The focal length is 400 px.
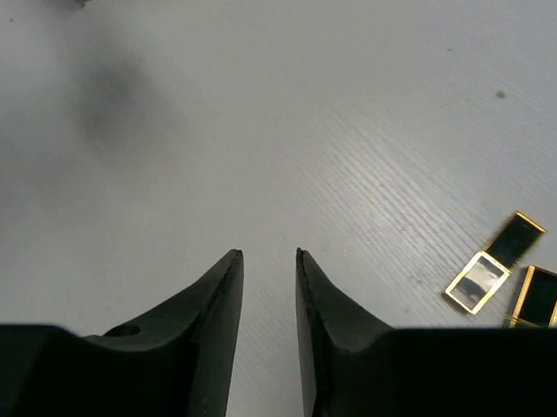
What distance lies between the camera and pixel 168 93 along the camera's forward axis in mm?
386

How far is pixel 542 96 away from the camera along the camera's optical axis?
0.957 ft

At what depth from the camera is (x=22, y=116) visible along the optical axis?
433 millimetres

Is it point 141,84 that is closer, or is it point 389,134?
point 389,134

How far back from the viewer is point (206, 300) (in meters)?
0.095

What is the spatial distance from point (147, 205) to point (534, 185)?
1.035ft

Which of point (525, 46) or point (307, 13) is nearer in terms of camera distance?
point (525, 46)

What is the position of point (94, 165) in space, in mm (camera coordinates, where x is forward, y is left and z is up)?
(393, 181, 42)

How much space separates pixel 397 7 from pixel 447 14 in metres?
0.042

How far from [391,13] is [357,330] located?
335 millimetres

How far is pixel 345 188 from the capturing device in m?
0.319

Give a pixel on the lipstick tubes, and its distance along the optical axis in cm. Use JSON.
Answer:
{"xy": [494, 262], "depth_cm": 26.0}

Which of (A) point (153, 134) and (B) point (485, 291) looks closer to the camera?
(B) point (485, 291)

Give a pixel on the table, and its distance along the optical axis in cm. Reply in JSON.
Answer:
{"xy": [367, 86], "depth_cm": 33.2}

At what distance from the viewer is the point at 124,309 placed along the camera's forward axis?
1.148ft

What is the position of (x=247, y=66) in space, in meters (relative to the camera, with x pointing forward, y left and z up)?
(0.368, 0.028, 0.131)

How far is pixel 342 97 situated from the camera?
33.6 cm

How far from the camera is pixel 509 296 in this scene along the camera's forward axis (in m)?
0.270

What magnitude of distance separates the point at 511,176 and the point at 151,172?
301 mm
